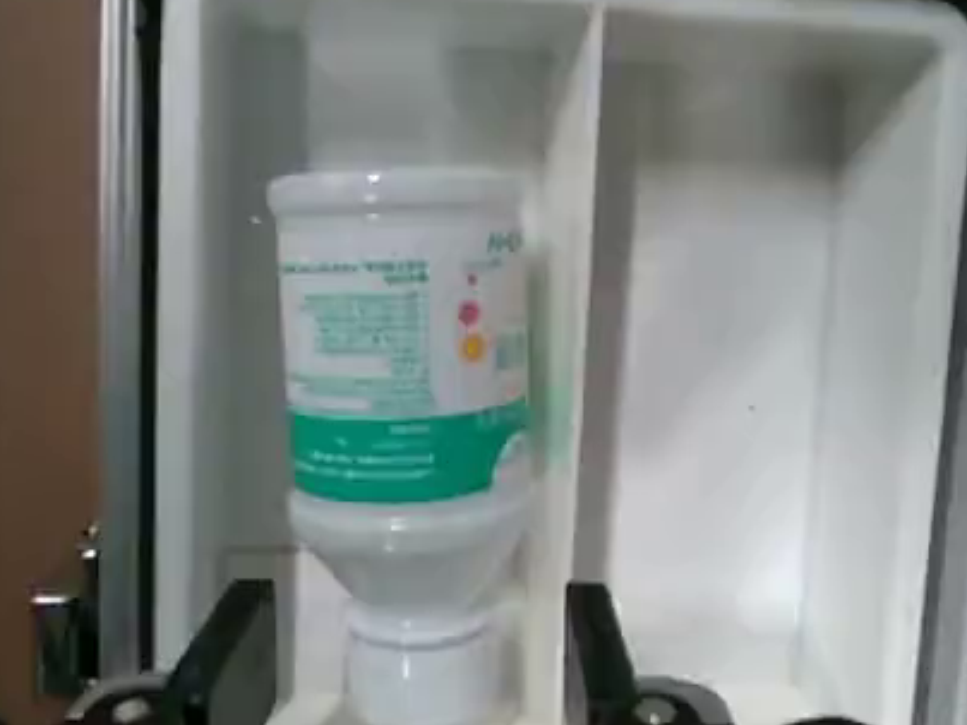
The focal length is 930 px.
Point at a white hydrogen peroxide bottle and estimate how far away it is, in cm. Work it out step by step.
Pixel: (401, 260)
Edges: (294, 458), (526, 442)
Size in the image = sqrt((526 - 294)^2 + (458 - 442)^2) = 233 px
Actual size ≈ 3.9 cm
Distance from the camera = focal length * actual size / size in the image = 930 * 3.9 / 233 = 15.6 cm
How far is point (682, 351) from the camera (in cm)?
19.9
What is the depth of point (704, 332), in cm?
19.9
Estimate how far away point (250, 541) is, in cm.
19.0
